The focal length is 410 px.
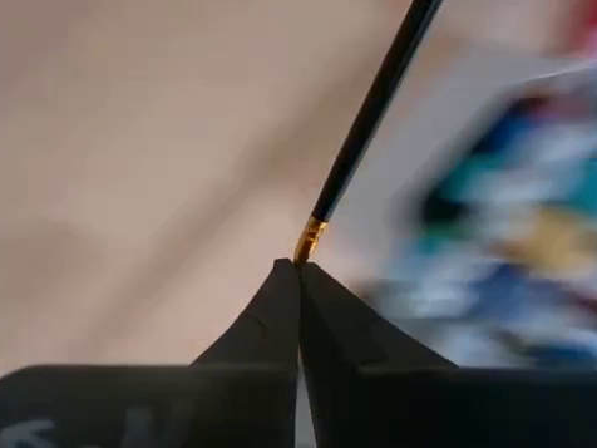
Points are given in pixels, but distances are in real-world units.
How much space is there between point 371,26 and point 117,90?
0.493ft

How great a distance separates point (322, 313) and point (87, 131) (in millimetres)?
138

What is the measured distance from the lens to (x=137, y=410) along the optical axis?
3.4 centimetres

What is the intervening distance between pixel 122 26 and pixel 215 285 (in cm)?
17.4

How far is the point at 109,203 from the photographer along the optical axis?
0.616ft

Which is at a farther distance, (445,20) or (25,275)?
(445,20)

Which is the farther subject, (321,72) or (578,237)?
(578,237)

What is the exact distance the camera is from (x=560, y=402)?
37mm

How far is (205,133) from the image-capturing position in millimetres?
202

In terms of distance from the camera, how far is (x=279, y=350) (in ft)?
0.203

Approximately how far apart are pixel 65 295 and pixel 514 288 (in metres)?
0.289

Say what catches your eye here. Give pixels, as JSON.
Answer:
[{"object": "paintbrush", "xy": [368, 117]}]

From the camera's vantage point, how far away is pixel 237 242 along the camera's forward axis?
0.875 feet

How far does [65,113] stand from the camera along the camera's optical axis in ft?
0.500

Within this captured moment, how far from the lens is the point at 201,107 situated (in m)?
0.191

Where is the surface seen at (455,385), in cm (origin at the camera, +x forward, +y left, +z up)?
(3.6, -1.3, -1.4)

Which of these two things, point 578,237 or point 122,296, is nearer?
point 122,296

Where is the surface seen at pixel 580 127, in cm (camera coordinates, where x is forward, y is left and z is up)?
(29.9, -19.6, 6.7)
